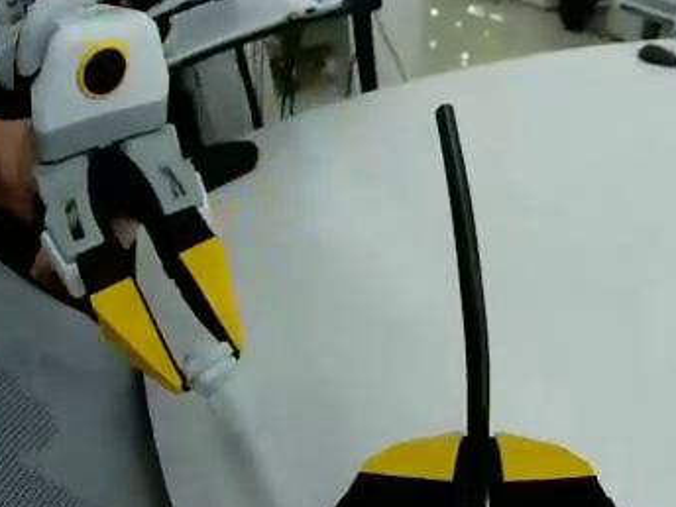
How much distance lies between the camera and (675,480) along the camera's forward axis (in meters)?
0.171

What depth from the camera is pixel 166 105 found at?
19.7 cm

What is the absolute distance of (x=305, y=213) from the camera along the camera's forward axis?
1.365ft

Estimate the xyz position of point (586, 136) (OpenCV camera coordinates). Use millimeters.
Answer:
(300, -147, 432)

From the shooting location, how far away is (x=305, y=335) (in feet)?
1.041

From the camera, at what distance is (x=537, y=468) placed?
0.075m

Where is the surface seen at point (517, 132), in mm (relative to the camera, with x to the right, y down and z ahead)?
(214, -149, 456)

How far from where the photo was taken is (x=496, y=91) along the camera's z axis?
1.773 feet

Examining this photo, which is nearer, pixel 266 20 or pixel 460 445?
pixel 460 445

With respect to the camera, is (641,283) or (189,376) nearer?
(189,376)

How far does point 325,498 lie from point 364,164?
1.117ft

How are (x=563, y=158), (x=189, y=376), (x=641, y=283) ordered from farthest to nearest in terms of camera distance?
1. (x=563, y=158)
2. (x=641, y=283)
3. (x=189, y=376)

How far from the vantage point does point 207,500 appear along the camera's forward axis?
0.240m

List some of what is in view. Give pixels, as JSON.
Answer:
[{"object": "small grey cable gland", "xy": [211, 370]}, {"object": "black cable", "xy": [464, 274]}]

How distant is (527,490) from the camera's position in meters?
0.068

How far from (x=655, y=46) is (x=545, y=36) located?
106.34 inches

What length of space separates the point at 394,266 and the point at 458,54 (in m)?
2.732

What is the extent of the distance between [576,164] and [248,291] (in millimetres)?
367
